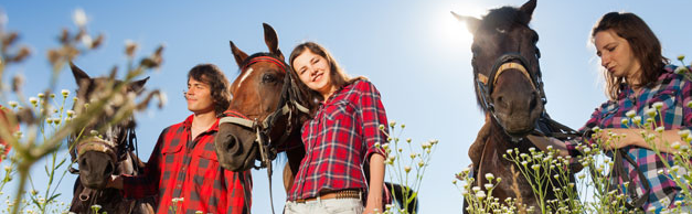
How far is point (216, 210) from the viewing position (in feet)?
14.4

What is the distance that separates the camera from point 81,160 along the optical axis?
4.39 m

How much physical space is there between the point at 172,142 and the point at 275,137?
130 centimetres

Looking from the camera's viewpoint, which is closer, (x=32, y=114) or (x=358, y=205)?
(x=32, y=114)

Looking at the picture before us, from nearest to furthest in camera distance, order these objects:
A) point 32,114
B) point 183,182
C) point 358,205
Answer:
point 32,114, point 358,205, point 183,182

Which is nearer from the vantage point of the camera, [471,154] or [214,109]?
[471,154]

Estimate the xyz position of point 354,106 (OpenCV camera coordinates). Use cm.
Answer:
(6, 0, 360)

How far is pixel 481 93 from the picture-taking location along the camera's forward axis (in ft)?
11.7

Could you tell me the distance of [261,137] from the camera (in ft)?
13.3

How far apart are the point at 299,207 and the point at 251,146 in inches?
33.9

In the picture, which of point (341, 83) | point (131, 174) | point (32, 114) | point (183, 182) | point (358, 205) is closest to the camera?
point (32, 114)

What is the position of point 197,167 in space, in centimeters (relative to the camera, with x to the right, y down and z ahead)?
(-129, 52, 462)

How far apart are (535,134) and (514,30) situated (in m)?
1.01

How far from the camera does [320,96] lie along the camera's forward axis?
4.06 m

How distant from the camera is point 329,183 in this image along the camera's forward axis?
3184 mm

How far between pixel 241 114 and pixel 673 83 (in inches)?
117

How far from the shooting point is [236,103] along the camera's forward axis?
4314mm

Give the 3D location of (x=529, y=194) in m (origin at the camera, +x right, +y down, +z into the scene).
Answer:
(1.20, 0.57, 3.40)

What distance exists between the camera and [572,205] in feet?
9.00

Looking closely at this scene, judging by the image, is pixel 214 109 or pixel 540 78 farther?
pixel 214 109

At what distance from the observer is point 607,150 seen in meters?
3.01

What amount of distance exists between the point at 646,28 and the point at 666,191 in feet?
3.75

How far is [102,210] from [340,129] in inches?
120
